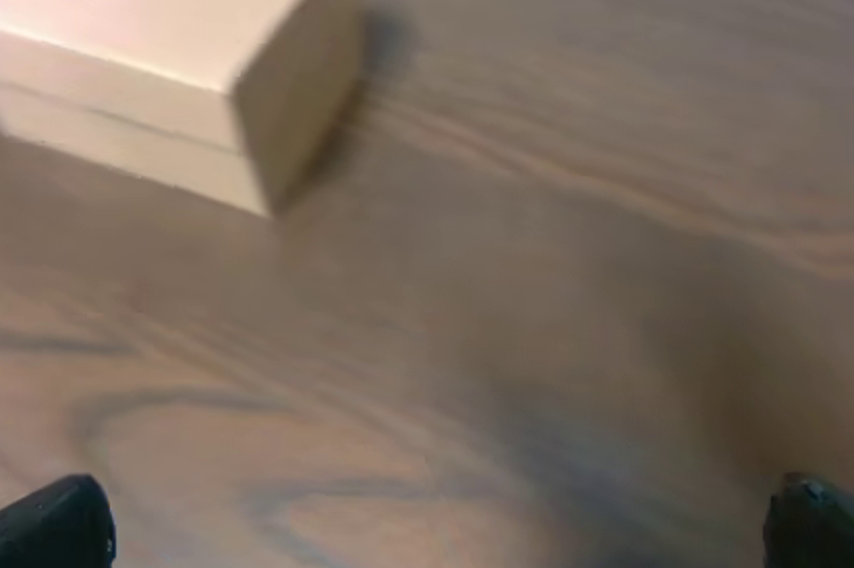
How far is the box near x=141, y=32 from where the fingertips are? Roughly is fine. -> 12 inches.
